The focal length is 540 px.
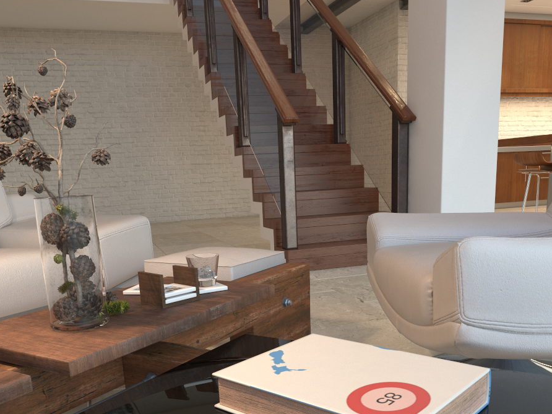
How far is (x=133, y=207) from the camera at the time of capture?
878 centimetres

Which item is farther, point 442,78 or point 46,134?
point 46,134

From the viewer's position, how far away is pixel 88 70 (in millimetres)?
8513

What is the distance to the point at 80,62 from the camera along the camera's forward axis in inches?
334

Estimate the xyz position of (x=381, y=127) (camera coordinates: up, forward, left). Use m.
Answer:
(0.60, 4.38, -0.82)

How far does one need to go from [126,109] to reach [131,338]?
26.6 feet

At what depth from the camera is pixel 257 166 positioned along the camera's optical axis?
473 centimetres

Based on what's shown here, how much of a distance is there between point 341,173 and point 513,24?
5.38 metres

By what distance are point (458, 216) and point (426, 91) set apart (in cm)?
204

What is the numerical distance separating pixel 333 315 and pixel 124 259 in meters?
1.03

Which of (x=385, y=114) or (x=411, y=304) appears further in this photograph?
(x=385, y=114)

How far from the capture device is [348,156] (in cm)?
500

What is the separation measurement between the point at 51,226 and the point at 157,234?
591 cm

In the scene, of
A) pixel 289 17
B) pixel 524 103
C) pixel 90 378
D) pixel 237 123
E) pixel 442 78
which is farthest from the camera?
pixel 524 103

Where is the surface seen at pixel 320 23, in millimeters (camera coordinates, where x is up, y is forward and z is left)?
(1661, 5380, -408)

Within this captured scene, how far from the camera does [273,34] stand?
21.5ft

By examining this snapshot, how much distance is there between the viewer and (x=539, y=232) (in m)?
1.92

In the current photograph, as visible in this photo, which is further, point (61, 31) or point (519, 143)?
point (61, 31)

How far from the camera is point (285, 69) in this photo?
610 centimetres

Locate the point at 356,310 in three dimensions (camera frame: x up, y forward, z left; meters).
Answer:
(-0.52, 2.68, -0.41)

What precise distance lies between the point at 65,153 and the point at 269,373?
8353 millimetres

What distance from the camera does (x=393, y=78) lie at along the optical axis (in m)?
8.55

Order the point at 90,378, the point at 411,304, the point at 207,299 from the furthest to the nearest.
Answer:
the point at 411,304, the point at 207,299, the point at 90,378
